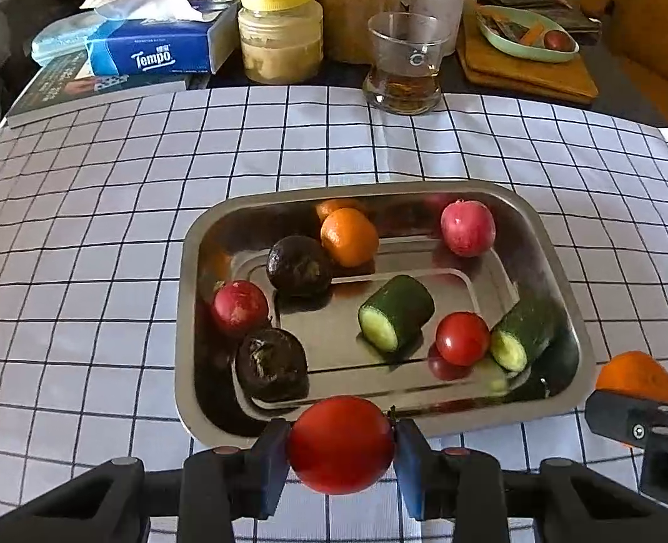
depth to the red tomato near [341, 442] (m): 0.13
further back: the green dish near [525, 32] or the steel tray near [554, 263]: green dish
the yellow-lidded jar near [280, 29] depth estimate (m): 0.42
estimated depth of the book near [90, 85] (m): 0.48
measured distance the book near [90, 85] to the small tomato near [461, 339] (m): 0.50
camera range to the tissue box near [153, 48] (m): 0.45
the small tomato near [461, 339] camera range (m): 0.28
